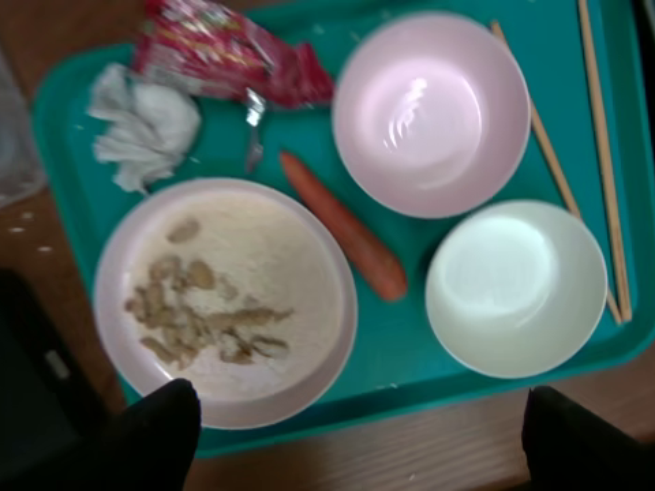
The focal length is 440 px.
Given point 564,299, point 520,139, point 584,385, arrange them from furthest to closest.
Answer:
1. point 584,385
2. point 564,299
3. point 520,139

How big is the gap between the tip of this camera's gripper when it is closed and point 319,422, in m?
0.270

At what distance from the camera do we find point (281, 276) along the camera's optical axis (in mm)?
327

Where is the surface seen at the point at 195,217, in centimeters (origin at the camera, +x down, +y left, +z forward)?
(-2.0, 9.2, 32.2)

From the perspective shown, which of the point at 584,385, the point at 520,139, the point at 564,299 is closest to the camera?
the point at 520,139

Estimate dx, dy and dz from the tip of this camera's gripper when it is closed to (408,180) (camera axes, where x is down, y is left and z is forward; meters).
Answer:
(-0.078, -0.049, 0.207)

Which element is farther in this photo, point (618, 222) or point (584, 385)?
point (584, 385)

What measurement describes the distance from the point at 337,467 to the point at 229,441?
91 mm

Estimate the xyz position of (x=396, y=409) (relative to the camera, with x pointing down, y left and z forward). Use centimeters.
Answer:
(12.6, -5.3, 33.5)

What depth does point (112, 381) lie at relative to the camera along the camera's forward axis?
362 mm

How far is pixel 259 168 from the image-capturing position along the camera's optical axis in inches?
12.69

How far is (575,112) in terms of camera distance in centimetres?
30.2

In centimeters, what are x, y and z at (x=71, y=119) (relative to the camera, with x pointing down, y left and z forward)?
(-8.9, 17.9, 32.5)

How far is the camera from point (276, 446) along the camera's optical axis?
365 mm

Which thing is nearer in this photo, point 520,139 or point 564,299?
point 520,139

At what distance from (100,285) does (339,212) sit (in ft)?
0.583

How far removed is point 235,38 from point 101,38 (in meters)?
0.104

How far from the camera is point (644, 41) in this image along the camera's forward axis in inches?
10.67

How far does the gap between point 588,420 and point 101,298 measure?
0.330 meters

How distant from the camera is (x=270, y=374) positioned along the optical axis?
346 mm

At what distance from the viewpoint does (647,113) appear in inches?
11.40

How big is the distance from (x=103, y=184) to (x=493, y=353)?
0.304 meters

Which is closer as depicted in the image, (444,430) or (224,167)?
(224,167)

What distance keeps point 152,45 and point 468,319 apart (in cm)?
28.0

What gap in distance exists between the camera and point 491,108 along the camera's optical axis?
0.287 meters

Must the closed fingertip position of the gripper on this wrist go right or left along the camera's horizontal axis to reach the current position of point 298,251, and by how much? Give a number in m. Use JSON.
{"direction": "left", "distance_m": 0.027}

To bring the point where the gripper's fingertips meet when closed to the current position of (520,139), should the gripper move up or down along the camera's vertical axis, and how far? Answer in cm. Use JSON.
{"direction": "up", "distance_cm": 10.0}
